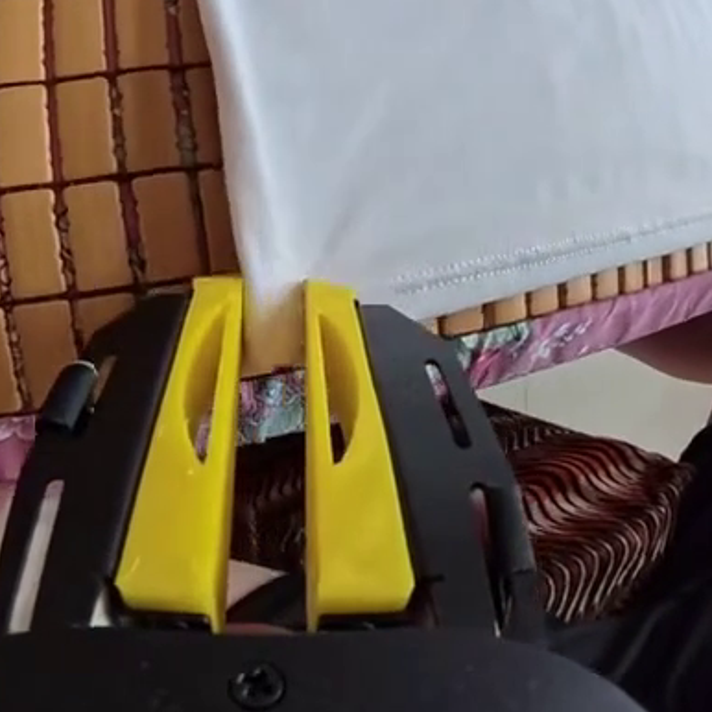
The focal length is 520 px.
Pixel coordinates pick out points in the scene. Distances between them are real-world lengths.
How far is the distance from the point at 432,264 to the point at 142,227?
0.116m

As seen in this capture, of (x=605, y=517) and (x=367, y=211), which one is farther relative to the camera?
(x=605, y=517)

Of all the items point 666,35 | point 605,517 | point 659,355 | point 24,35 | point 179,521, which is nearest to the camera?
point 179,521

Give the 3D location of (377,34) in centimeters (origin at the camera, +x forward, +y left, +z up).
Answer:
(19.1, -1.2, 13.3)

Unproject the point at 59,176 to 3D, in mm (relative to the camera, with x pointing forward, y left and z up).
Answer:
(154, 102, 61)

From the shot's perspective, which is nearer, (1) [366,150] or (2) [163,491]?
(2) [163,491]

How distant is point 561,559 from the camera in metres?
0.305

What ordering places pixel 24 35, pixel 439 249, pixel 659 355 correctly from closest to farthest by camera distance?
pixel 24 35 → pixel 439 249 → pixel 659 355

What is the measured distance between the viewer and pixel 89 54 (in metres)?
0.149

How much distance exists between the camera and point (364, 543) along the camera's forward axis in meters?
0.072

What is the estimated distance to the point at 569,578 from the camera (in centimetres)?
30.0

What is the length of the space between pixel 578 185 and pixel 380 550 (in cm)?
23.1

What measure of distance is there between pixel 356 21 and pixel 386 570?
0.204 m

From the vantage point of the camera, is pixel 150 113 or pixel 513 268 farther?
pixel 513 268

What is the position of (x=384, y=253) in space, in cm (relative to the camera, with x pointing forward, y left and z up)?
(20.3, -1.2, 4.0)

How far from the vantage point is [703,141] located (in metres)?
0.291

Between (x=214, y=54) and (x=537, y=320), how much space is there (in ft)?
0.624

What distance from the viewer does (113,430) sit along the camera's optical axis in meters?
0.078

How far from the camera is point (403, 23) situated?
195 millimetres

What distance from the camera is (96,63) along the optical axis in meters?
0.151

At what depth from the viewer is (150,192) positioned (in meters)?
0.165

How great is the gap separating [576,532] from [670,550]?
0.289 ft

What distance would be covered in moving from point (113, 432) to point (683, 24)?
416 millimetres
